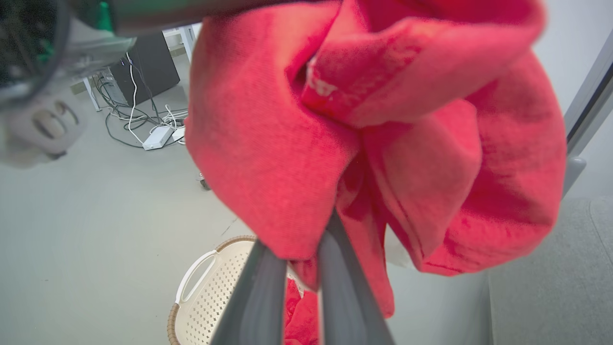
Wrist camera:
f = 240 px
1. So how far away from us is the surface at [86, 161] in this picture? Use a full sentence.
The distance from the camera to the surface at [86, 161] comes out to 109cm.
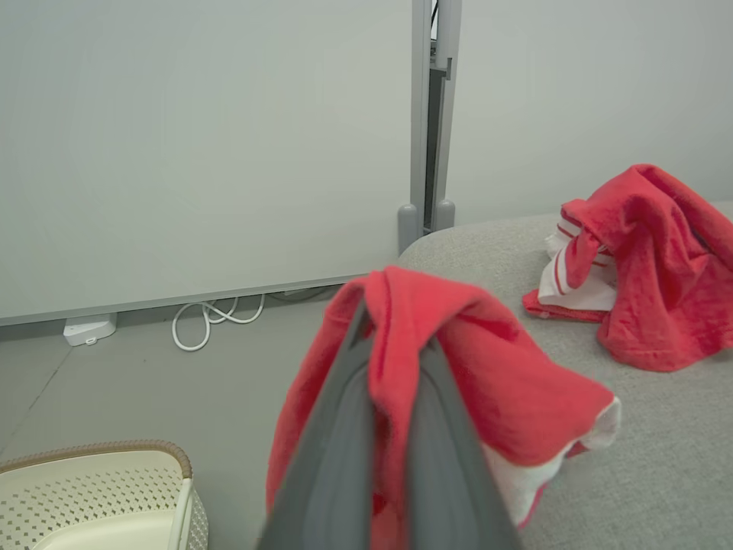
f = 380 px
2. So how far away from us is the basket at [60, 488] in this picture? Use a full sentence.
The distance from the camera to the basket at [60, 488] comes out to 48cm.
